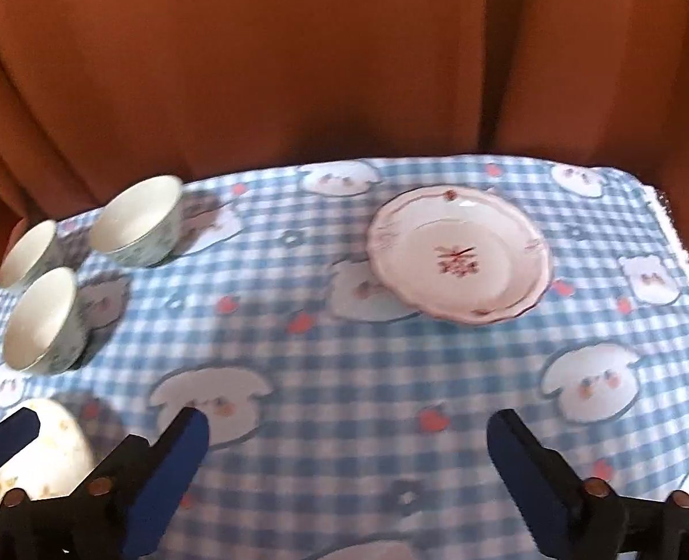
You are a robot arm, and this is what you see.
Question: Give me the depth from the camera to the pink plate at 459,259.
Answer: 13.2 inches.

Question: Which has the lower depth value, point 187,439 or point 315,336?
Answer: Point 187,439.

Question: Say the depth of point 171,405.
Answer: 10.6 inches.

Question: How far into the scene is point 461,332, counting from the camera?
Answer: 11.5 inches.

